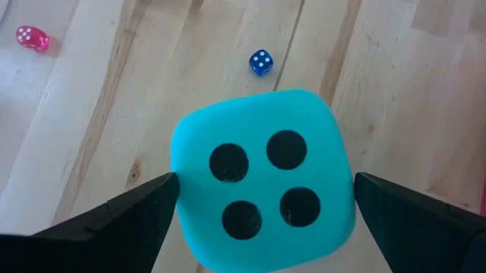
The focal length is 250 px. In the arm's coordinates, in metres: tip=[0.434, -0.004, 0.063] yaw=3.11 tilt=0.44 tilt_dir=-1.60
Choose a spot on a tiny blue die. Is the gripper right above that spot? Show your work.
Tiny blue die: pixel (260, 62)
Where the gripper would land: (267, 181)
Offset right in the image ≈ 0.000 m
Offset up in the image ≈ 0.081 m
Image right, in the arm's axes = (cos(yaw), sin(yaw)) = (cos(3.11), sin(3.11)) = (-1.000, 0.032)
Image up, in the arm's axes = (-sin(yaw), cos(yaw)) = (-0.032, -1.000)
Move = offset right × image right + offset up × image up = 0.000 × (-1.000, 0.032) + 0.081 × (-0.032, -1.000) = (-0.003, -0.081) m
Target = tip + move = (0.434, -0.004) + (-0.003, -0.081) = (0.431, -0.085) m
Length of the move = √((-0.003)² + (-0.081)²) = 0.081 m
Lined up (within 0.02 m)? 0.081 ≥ 0.02, so no
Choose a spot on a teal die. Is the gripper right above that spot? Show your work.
Teal die: pixel (182, 158)
Where the gripper would land: (267, 181)
Offset right in the image ≈ -0.038 m
Offset up in the image ≈ 0.010 m
Image right, in the arm's axes = (cos(yaw), sin(yaw)) = (cos(3.11), sin(3.11)) = (-1.000, 0.032)
Image up, in the arm's axes = (-sin(yaw), cos(yaw)) = (-0.032, -1.000)
Move = offset right × image right + offset up × image up = -0.038 × (-1.000, 0.032) + 0.010 × (-0.032, -1.000) = (0.038, -0.011) m
Target = tip + move = (0.434, -0.004) + (0.038, -0.011) = (0.472, -0.015) m
Length of the move = √(0.038² + (-0.011)²) = 0.040 m
Lined up (within 0.02 m)? 0.040 ≥ 0.02, so no
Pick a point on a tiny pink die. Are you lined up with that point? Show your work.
Tiny pink die: pixel (32, 38)
Where the gripper would land: (267, 181)
Offset right in the image ≈ -0.172 m
Offset up in the image ≈ 0.103 m
Image right, in the arm's axes = (cos(yaw), sin(yaw)) = (cos(3.11), sin(3.11)) = (-1.000, 0.032)
Image up, in the arm's axes = (-sin(yaw), cos(yaw)) = (-0.032, -1.000)
Move = offset right × image right + offset up × image up = -0.172 × (-1.000, 0.032) + 0.103 × (-0.032, -1.000) = (0.169, -0.109) m
Target = tip + move = (0.434, -0.004) + (0.169, -0.109) = (0.603, -0.113) m
Length of the move = √(0.169² + (-0.109)²) = 0.201 m
Lined up (within 0.02 m)? 0.201 ≥ 0.02, so no
